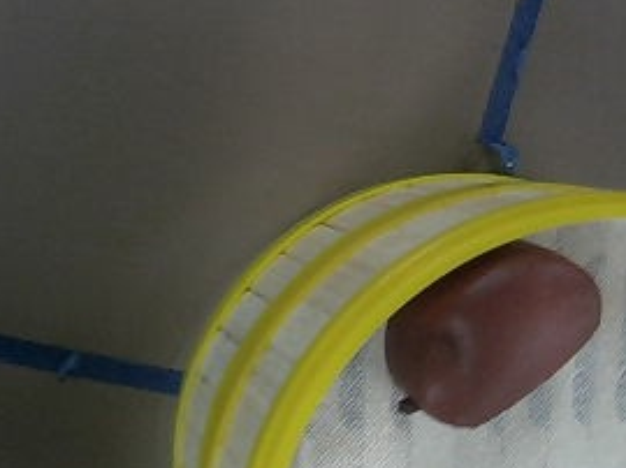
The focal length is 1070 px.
Input: which of the spot at pixel [557, 397] and the spot at pixel [427, 47] does the camera see from farther away
Output: spot at pixel [427, 47]
Input: Say how far the spot at pixel [142, 47] is from the spot at pixel [161, 408]. Answer in centimetres. Just the number.
Output: 13.5
Input: is the spot at pixel [161, 408] further away than 100 cm from cam
Answer yes or no.
Output: no
Input: What's the length of the vector from the spot at pixel [557, 397] to the spot at pixel [536, 121]? Answer in centimetres. Just the number.
Output: 12.8
Input: Range to the spot at pixel [142, 47]? Answer in centimetres. Just the number.
Output: 39.6
Input: Report the point-to-point distance between the spot at pixel [488, 105] and the spot at pixel [52, 103]. Answer in centimetres. Just the number.
Output: 16.7
